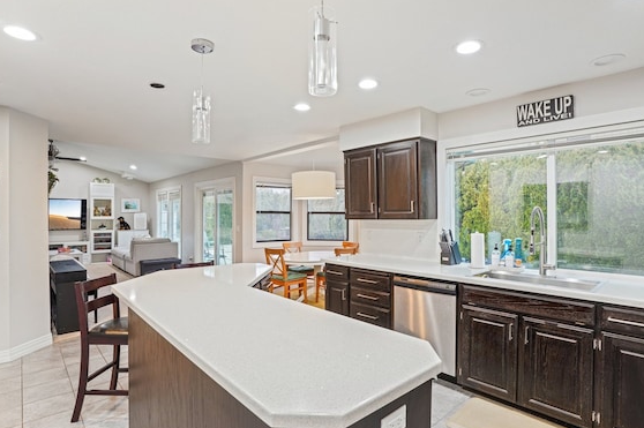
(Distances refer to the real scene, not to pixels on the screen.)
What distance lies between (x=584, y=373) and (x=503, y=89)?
7.19 feet

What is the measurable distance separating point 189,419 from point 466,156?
10.6ft

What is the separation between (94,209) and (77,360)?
8.93 m

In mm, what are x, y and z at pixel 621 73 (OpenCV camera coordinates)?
(2193, -1029, 2574)

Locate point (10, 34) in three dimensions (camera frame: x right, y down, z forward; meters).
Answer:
(-1.80, -1.04, 2.09)

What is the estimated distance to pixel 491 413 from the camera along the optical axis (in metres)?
2.50

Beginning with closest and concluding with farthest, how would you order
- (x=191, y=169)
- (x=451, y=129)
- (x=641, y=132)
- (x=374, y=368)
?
(x=374, y=368), (x=641, y=132), (x=451, y=129), (x=191, y=169)

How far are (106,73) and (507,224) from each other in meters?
3.58

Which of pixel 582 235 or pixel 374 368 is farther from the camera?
pixel 582 235

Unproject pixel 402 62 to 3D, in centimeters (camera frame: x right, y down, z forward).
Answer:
(56, -106, 249)

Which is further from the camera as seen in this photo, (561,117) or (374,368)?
(561,117)

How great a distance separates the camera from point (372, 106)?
343 centimetres

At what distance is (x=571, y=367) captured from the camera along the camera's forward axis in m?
2.23

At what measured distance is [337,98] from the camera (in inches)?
127

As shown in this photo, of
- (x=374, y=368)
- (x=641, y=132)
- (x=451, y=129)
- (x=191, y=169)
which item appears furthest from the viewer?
(x=191, y=169)

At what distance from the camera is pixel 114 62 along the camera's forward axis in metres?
2.47

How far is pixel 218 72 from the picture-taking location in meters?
2.65

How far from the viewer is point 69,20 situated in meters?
1.94

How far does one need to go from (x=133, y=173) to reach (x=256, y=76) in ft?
32.1

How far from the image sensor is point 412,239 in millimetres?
3774

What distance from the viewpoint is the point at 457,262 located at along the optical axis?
344 centimetres

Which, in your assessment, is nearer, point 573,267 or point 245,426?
point 245,426

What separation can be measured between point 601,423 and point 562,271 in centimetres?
115
